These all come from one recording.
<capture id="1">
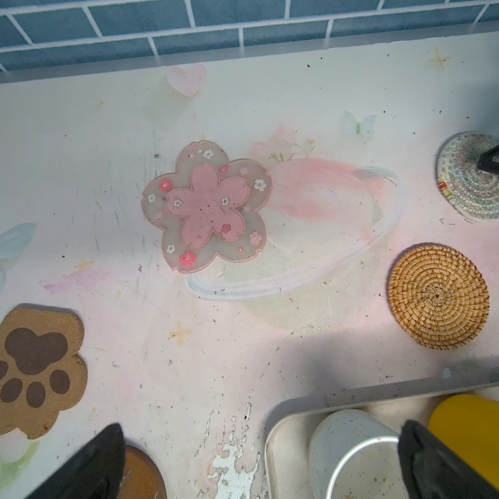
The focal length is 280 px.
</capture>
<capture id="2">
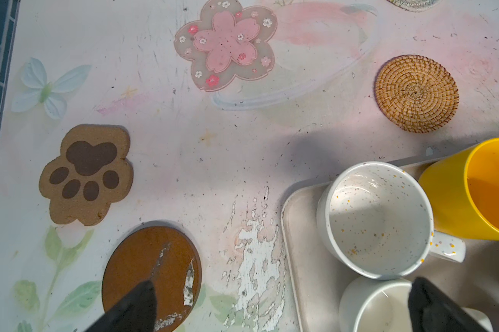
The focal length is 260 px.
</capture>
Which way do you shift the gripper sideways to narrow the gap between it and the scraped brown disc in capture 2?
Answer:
left
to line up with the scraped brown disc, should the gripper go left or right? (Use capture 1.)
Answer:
left
